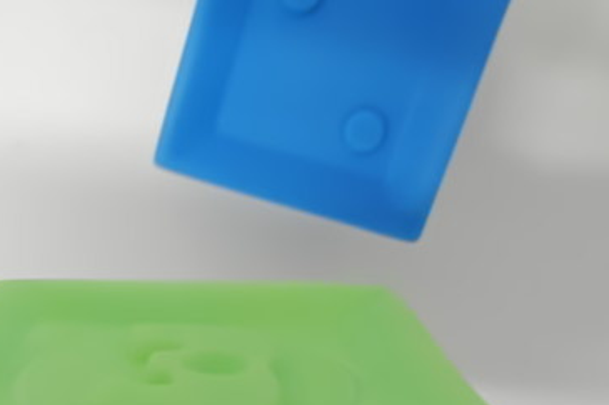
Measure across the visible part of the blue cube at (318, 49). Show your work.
Real size ≈ 5.2 cm
Edge pixels: (195, 12), (472, 97)
Apparent size = √((472 − 195)² + (97 − 12)²) = 290 px
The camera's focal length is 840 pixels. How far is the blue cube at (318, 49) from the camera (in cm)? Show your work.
Depth = focal length × real size ÷ apparent size = 840 × 5.2 ÷ 290 = 15.1 cm
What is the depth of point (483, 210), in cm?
21.0
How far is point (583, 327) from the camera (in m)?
0.22
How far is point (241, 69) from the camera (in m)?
0.15
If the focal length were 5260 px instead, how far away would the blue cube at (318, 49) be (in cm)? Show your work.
Depth = focal length × real size ÷ apparent size = 5260 × 5.2 ÷ 290 = 94.3 cm
